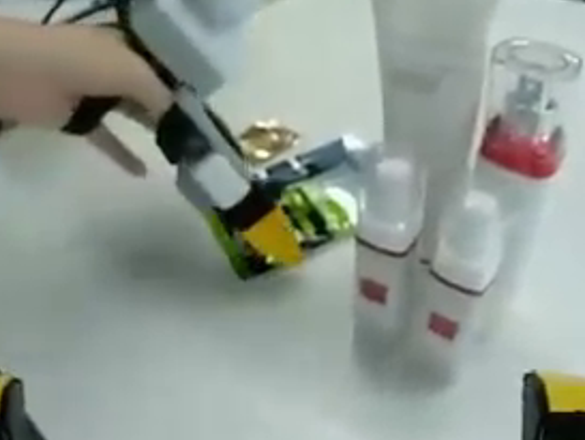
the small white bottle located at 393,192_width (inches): 1.0
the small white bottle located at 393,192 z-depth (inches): 7.6
